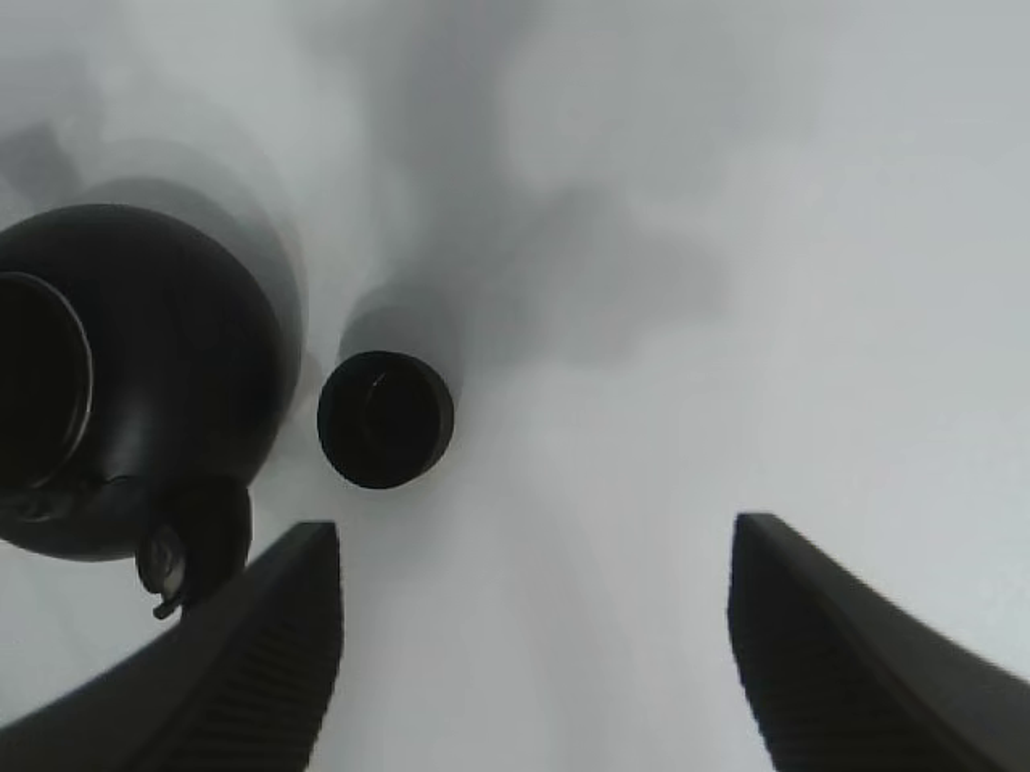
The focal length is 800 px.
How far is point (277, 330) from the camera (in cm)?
32.0
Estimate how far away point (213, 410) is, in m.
0.280
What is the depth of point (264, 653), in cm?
9.0
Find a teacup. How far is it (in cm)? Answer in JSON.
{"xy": [387, 420], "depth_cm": 31.1}
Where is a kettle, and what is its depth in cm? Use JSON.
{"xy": [135, 378], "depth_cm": 26.2}
